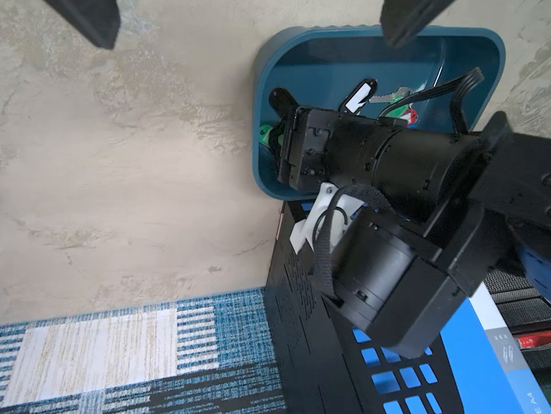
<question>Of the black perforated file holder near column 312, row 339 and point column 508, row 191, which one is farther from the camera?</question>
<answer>The black perforated file holder near column 312, row 339.</answer>
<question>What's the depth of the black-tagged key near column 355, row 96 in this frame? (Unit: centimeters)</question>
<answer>Roughly 34.2 cm.</answer>
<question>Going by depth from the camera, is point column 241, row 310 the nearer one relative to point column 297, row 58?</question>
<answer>No.</answer>
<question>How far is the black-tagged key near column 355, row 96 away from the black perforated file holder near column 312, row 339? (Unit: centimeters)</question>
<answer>Roughly 27.0 cm.</answer>
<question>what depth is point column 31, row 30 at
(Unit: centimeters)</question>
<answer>Roughly 22.7 cm.</answer>
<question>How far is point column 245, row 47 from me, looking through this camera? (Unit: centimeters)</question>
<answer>Roughly 28.2 cm.</answer>
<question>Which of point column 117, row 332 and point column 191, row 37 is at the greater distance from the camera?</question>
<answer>Point column 117, row 332.</answer>
